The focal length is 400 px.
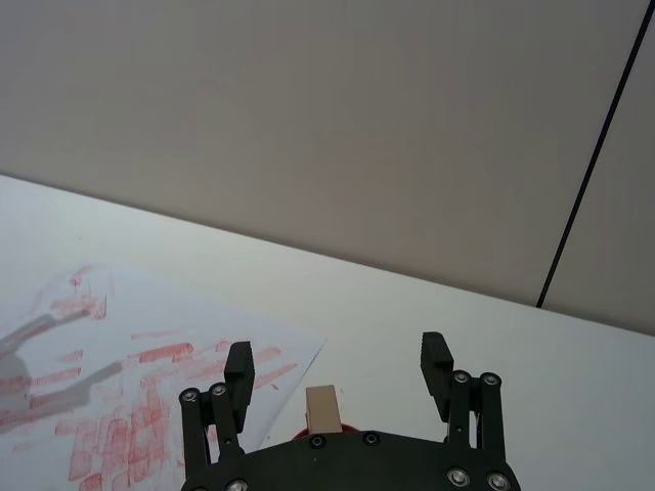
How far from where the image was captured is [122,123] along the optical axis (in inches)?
19.45

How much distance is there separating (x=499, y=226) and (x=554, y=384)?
13.9 cm

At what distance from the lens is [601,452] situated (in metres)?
0.268

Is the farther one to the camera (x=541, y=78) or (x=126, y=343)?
(x=126, y=343)

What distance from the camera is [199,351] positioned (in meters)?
0.340

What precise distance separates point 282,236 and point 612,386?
1.138ft

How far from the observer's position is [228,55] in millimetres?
390

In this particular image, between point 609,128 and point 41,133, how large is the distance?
0.674m

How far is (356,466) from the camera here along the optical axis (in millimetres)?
102

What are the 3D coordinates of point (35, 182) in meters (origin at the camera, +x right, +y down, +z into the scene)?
(-0.462, -0.101, 0.637)

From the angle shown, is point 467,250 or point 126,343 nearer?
point 126,343

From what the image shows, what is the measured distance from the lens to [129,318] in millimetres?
373

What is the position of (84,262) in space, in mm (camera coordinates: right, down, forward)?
(-269, 19, 447)

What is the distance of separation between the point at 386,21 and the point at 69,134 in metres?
0.458

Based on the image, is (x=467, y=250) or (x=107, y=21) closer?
(x=467, y=250)

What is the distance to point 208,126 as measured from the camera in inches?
17.48

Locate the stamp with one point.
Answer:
(322, 407)

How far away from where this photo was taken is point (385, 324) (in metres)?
0.373
